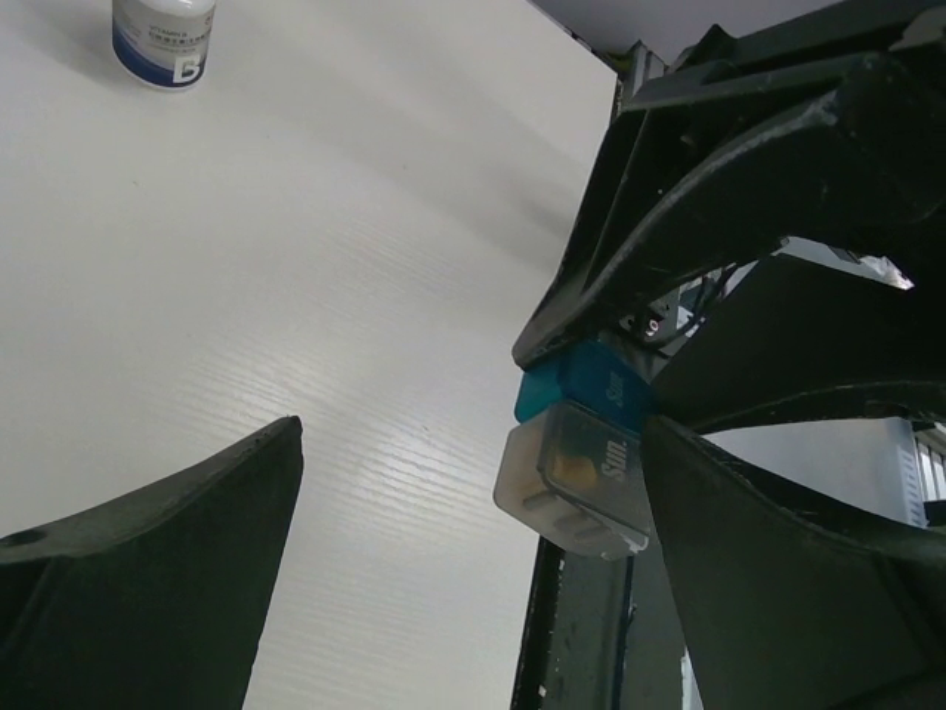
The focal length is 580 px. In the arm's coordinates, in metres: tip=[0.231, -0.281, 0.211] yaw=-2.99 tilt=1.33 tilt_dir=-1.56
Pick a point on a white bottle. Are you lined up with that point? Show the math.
White bottle: pixel (158, 36)
Going straight down, the gripper lands at: (291, 525)
Gap right in the image ≈ -0.117 m
Gap up in the image ≈ 0.250 m
Image right, in the arm's axes = (cos(yaw), sin(yaw)) = (cos(-2.99), sin(-2.99)) = (-0.989, -0.151)
Image up, in the arm's axes = (-sin(yaw), cos(yaw)) = (0.151, -0.989)
Move = gap right × image right + gap up × image up = -0.117 × (-0.989, -0.151) + 0.250 × (0.151, -0.989) = (0.153, -0.230) m
Target = tip + move = (0.231, -0.281) + (0.153, -0.230) = (0.384, -0.511) m
Length of the move = √(0.153² + (-0.230)²) = 0.276 m
Lined up (within 0.02 m)? 0.276 ≥ 0.02, so no
